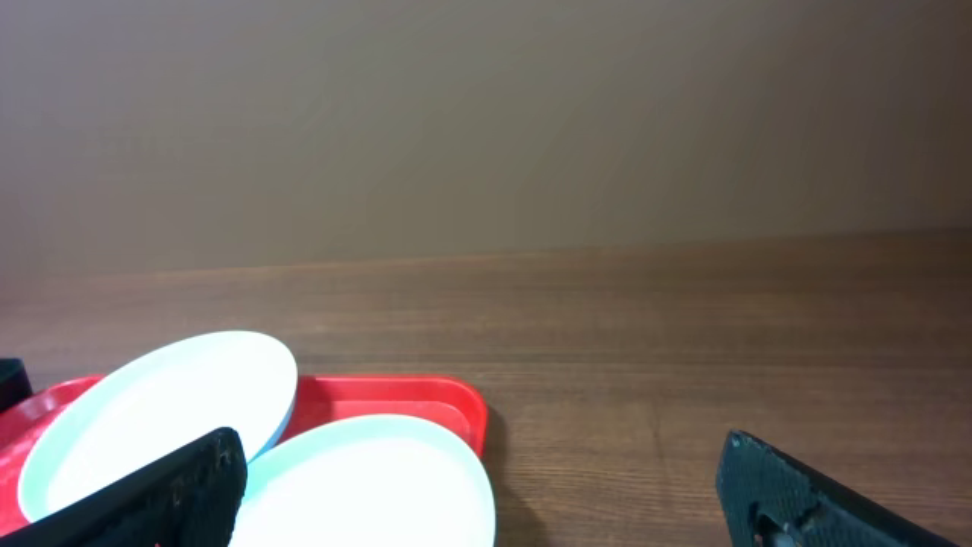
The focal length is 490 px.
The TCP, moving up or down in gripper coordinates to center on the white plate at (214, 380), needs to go 18.7cm down.
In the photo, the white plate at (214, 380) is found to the left of the gripper.
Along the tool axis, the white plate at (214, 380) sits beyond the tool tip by 26.8cm.
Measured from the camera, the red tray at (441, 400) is 38.4cm away.
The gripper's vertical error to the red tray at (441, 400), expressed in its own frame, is 18.0cm down.
